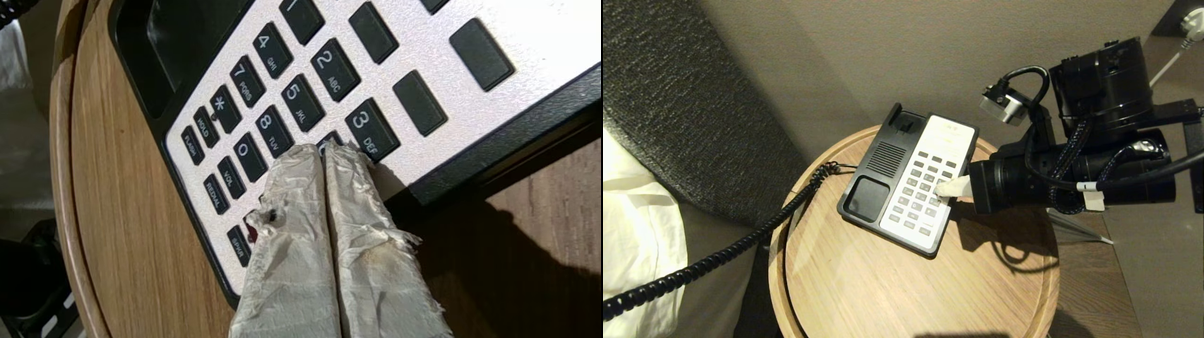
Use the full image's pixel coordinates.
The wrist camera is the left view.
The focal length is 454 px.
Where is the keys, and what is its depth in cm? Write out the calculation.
Pixel: (301, 99)
Edges: (290, 81), (315, 125)
Size in the image = √((315 − 290)² + (125 − 81)²) = 51 px
True size ≈ 1.6 cm
Distance from the camera = focal length × true size ÷ size in the image = 454 × 1.6 ÷ 51 = 14.2 cm
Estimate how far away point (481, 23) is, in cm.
9.8
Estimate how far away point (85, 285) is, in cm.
31.3
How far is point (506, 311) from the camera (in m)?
0.143
